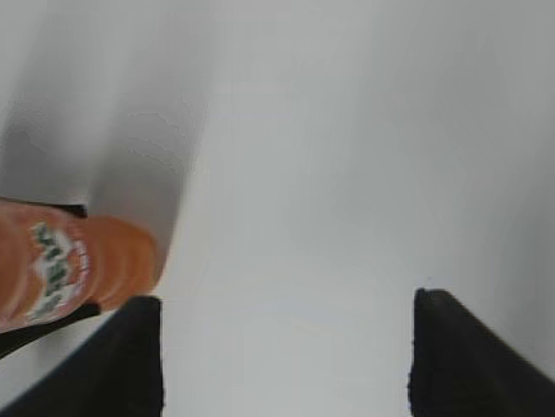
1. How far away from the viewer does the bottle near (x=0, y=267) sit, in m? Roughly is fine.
About 0.23 m.
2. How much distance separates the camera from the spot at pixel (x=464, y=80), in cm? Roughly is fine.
About 39 cm.
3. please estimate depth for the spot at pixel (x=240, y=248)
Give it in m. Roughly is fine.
About 0.40 m.
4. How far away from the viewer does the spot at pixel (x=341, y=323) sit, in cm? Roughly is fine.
About 39 cm.
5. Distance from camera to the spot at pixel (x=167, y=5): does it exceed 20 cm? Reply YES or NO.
YES.
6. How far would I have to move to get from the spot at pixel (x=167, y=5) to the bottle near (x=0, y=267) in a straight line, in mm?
About 248 mm.
